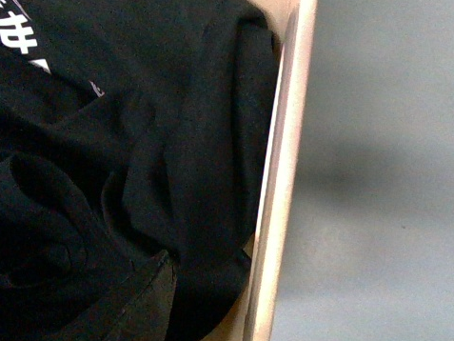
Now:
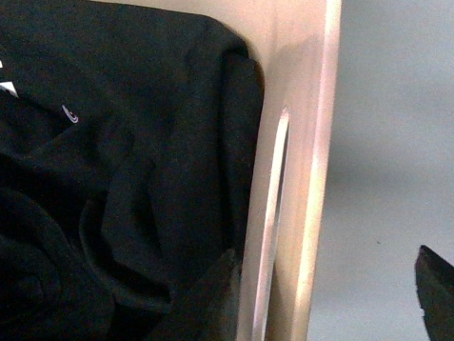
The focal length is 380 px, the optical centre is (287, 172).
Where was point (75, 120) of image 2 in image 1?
[101, 94]
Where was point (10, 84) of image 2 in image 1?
[44, 61]
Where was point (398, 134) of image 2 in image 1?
[425, 115]
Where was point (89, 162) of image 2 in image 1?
[113, 134]
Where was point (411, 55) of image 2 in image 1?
[440, 33]
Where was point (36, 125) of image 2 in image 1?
[65, 99]
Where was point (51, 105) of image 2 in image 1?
[80, 81]
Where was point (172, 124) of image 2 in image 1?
[189, 92]
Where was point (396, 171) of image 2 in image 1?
[423, 154]
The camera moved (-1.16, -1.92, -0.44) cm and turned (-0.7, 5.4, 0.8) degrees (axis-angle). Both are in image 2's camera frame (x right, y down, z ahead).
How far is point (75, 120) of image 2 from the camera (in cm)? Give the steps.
Match in image 1: (101, 94)
Lens distortion: small
Without the rotation = (101, 94) rotated by (0.7, -5.4, -0.8) degrees = (53, 88)
Shift in y = 88 − 120 = -32 px
Pixels from centre = 88 − 172 = -84 px
Depth = (focal length × move down − pixels from centre × move ahead) / shift = (380 × (-1.92) − (-84) × (-0.44)) / (-32) = (-729.6 − 36.96) / (-32) = -766.56 / (-32) = 24.0 cm
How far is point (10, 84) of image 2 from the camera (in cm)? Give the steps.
Match in image 1: (44, 61)
Lens distortion: small
Without the rotation = (44, 61) rotated by (0.7, -5.4, -0.8) degrees = (-13, 52)
Shift in y = 52 − 84 = -32 px
Pixels from centre = 52 − 172 = -120 px
Depth = (focal length × move down − pixels from centre × move ahead) / shift = (380 × (-1.92) − (-120) × (-0.44)) / (-32) = (-729.6 − 52.8) / (-32) = -782.4 / (-32) = 24.4 cm
